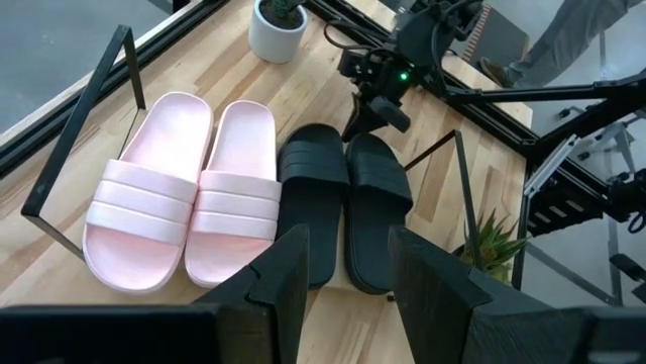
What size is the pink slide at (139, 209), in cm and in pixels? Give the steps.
Actual span ≈ 23.9 cm
Edges: (121, 289), (167, 94)
Apparent span = √((167 - 121)² + (289 - 94)²) = 200 px
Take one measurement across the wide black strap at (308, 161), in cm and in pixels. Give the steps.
Actual span ≈ 9.0 cm
Edges: (279, 161), (345, 163)
Apparent span = √((345 - 279)² + (163 - 161)²) = 66 px
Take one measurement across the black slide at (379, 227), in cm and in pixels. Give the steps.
Actual span ≈ 23.2 cm
Edges: (379, 139), (379, 293)
Apparent span = 293 - 139 = 154 px
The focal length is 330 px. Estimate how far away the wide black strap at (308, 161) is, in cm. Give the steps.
Depth = focal length · actual span / apparent span = 330 · 9.0 / 66 = 45.0 cm
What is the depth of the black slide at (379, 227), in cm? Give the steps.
Depth = focal length · actual span / apparent span = 330 · 23.2 / 154 = 49.7 cm
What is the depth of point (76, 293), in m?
0.362
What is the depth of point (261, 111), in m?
0.459
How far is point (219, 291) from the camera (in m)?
0.064
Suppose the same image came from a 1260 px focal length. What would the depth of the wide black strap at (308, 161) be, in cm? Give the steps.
Depth = focal length · actual span / apparent span = 1260 · 9.0 / 66 = 171.8 cm
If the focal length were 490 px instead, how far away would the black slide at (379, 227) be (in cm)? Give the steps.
Depth = focal length · actual span / apparent span = 490 · 23.2 / 154 = 73.8 cm
